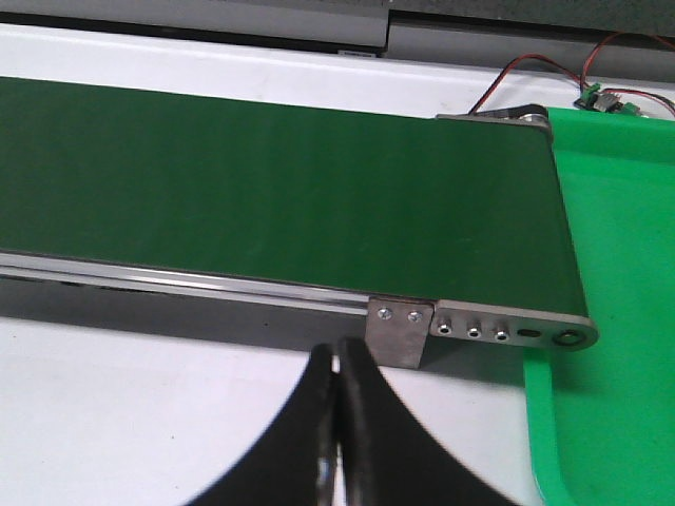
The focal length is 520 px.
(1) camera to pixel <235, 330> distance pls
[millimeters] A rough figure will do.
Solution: Roughly 330 millimeters
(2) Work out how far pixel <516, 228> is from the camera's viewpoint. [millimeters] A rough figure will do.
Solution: Roughly 296 millimeters
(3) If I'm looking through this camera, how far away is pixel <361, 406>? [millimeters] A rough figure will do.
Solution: Roughly 84 millimeters
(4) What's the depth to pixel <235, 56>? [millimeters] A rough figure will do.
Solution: Roughly 524 millimeters
